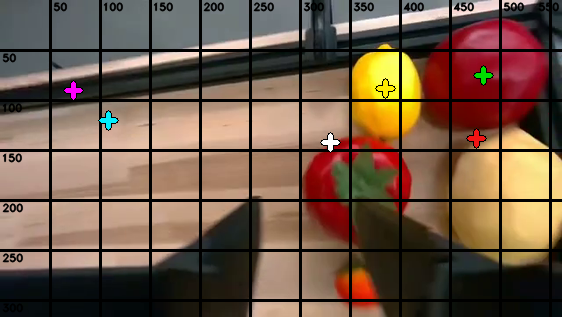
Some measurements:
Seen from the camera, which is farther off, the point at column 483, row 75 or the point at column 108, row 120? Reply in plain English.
The point at column 108, row 120.
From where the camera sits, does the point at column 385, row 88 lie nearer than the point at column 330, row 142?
Yes.
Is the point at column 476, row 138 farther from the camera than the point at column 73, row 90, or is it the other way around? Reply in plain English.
It's the point at column 73, row 90.
